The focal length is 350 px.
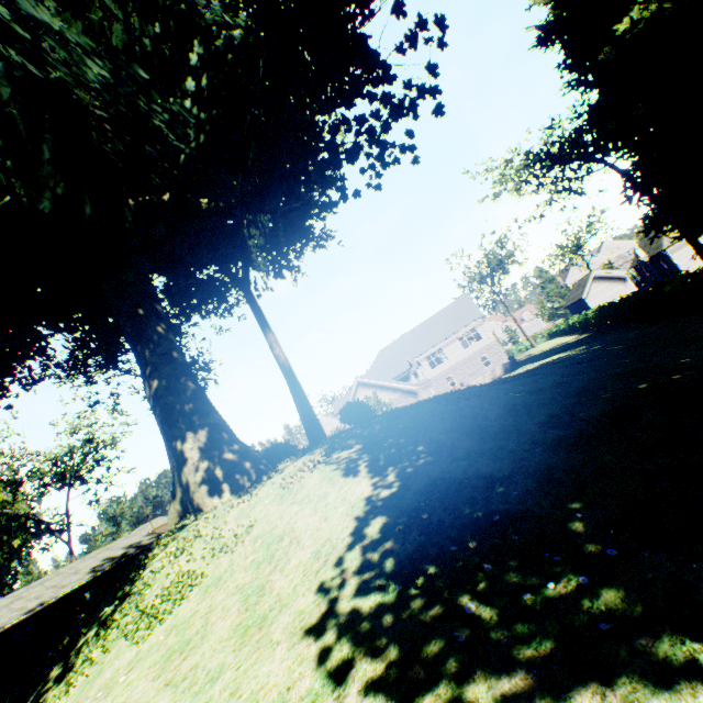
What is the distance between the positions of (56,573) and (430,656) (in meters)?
46.1

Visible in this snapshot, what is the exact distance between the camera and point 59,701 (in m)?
6.48

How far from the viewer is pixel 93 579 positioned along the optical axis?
106 feet

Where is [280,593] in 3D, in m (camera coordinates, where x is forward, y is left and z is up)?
(5.53, 1.11, -3.81)

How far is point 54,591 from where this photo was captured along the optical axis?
2972cm

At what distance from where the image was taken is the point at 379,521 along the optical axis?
623cm

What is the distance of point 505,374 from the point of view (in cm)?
3384

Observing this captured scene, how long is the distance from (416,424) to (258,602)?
5783 millimetres

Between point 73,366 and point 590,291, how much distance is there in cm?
5526

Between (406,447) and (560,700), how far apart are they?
21.7 feet

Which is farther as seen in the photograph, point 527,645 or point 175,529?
point 175,529

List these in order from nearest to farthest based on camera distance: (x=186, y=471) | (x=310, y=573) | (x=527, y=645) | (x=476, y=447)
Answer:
(x=527, y=645) < (x=310, y=573) < (x=476, y=447) < (x=186, y=471)

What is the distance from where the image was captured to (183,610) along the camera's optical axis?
6.68m

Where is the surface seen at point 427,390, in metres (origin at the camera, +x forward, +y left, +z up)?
(43.25, -9.39, -4.80)

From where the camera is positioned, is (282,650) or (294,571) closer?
(282,650)

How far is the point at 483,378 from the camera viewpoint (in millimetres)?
35844

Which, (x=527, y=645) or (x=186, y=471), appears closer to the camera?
(x=527, y=645)

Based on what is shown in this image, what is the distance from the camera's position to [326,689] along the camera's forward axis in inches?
131

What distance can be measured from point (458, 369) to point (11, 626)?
48.3 meters

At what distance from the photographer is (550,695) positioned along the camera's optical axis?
2.26m

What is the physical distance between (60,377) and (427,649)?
3009 centimetres

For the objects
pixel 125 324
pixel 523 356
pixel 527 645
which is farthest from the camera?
pixel 523 356

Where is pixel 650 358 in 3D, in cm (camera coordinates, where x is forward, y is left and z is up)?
(950, -809, -19)
